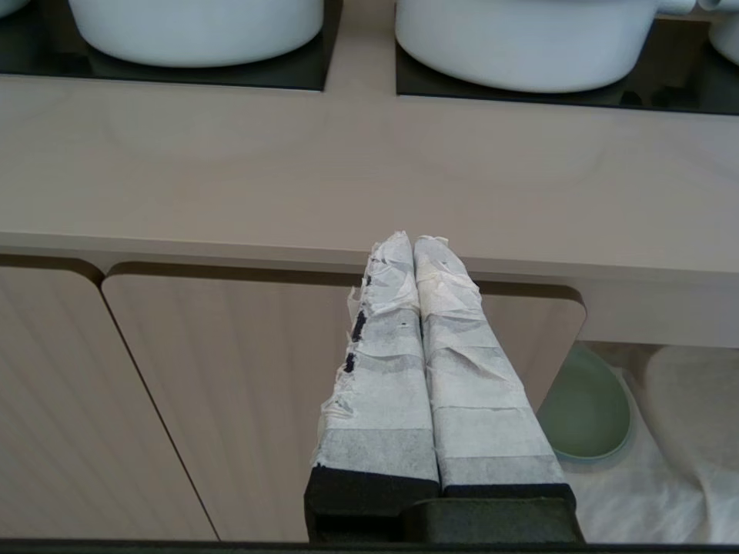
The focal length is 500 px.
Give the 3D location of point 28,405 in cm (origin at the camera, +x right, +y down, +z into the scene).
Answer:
(-37.4, 14.1, 54.6)

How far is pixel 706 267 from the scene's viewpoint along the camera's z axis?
0.384 meters

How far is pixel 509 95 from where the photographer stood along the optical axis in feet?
1.929

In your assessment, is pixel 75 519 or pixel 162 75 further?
pixel 75 519

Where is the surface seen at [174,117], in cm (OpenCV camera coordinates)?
(-20.1, -16.5, 52.0)

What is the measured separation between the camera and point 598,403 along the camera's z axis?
0.775 meters

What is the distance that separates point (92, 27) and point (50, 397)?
0.425 meters

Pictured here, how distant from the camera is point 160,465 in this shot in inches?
24.79

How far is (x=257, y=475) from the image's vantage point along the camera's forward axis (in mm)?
638

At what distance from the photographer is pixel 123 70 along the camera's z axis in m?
0.591

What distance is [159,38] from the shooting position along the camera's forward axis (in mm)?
562

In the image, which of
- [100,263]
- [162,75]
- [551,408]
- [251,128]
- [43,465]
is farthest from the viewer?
[551,408]

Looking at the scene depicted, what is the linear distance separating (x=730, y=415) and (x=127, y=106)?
0.948 metres

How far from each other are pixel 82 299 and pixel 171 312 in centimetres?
7.4

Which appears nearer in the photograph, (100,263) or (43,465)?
(100,263)

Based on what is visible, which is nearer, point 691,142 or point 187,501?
point 691,142

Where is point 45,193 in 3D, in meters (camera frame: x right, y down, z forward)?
(-0.271, -0.070, 0.420)

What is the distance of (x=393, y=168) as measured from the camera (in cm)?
46.6

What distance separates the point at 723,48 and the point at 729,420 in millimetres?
549

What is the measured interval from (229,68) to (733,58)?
66.0 centimetres

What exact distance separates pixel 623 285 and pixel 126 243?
0.389 metres

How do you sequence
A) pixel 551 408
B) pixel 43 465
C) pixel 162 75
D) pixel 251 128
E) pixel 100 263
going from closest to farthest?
pixel 100 263 < pixel 251 128 < pixel 162 75 < pixel 43 465 < pixel 551 408

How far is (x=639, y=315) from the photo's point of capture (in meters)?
0.425
